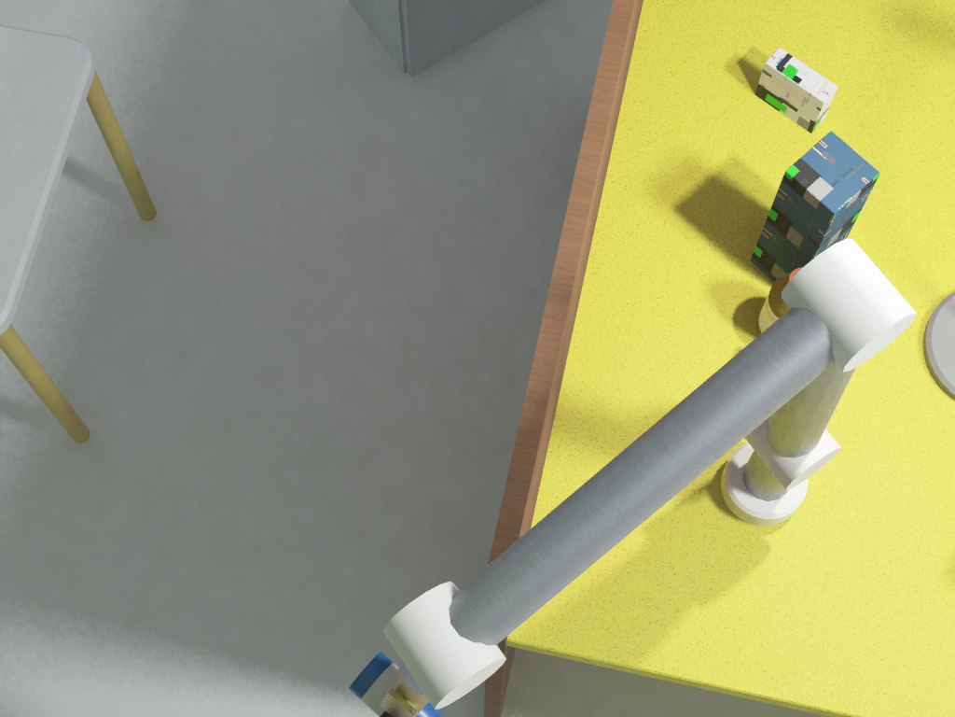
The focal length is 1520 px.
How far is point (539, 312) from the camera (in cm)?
237.5
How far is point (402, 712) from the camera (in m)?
1.292
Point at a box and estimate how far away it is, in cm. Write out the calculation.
Location: (795, 90)
Opposite edges: (763, 68), (826, 111)
Span in pixels = sqrt((826 - 763)**2 + (111 - 68)**2) = 76 px
True span ~ 8.8 cm
Depth = focal length * true span / span in pixels = 1520 * 8.8 / 76 = 176.0 cm
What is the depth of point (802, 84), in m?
1.729
